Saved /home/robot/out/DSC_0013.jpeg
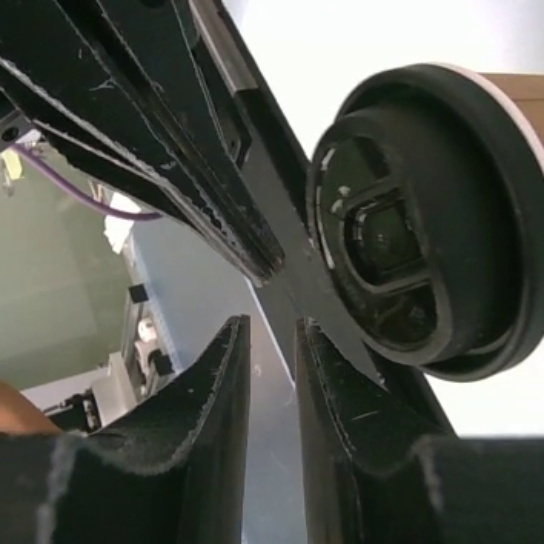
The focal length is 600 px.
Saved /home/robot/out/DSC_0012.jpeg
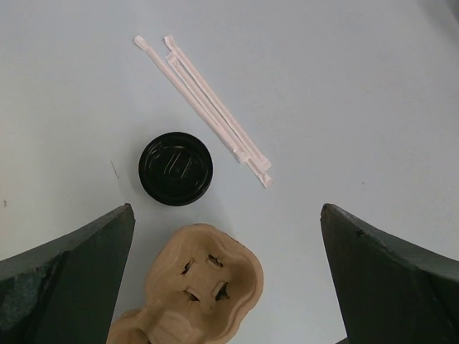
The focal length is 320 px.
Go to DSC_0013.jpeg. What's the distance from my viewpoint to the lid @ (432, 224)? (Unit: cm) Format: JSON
{"answer_cm": 14}
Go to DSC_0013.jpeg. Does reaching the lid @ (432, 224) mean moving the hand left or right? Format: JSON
{"answer": "right"}
